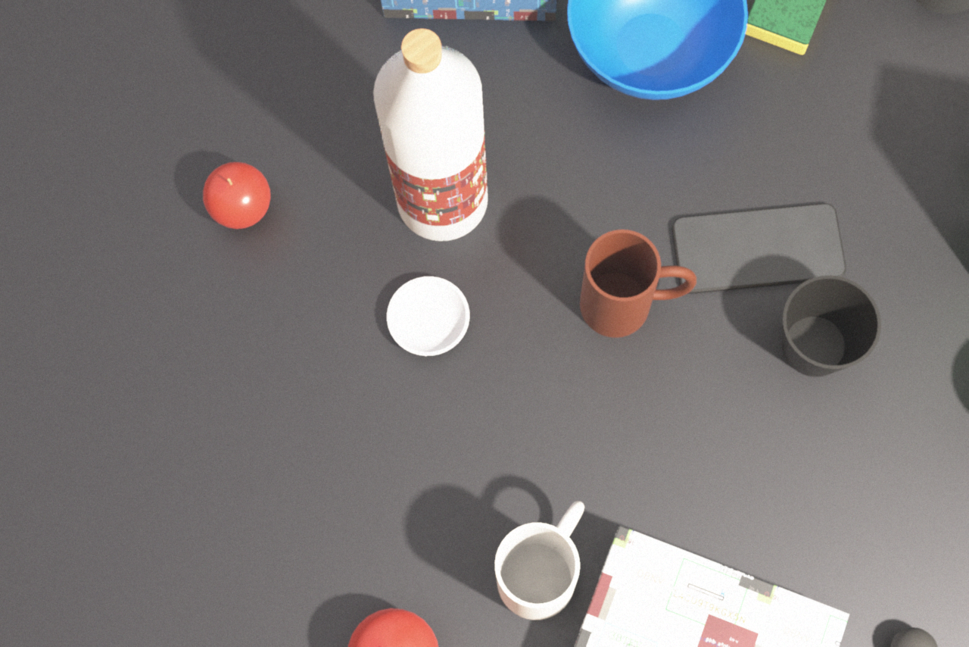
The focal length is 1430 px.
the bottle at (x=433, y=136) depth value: 1.14 metres
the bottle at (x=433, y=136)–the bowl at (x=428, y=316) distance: 0.25 metres
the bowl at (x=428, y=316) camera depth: 1.34 metres
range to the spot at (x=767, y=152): 1.39 metres
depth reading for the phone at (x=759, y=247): 1.35 metres
